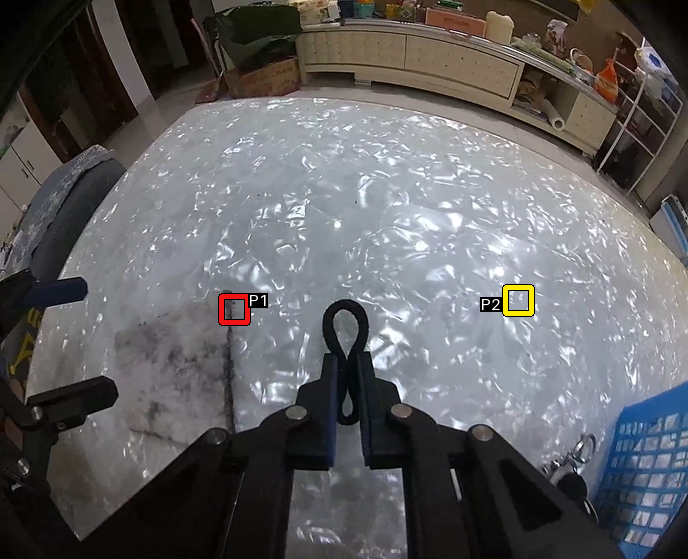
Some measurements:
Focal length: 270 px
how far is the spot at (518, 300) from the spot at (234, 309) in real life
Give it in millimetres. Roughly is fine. approx. 173 millimetres
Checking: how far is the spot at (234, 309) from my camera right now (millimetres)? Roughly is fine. approx. 147 millimetres
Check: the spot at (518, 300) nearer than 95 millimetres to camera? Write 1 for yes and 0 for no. 0
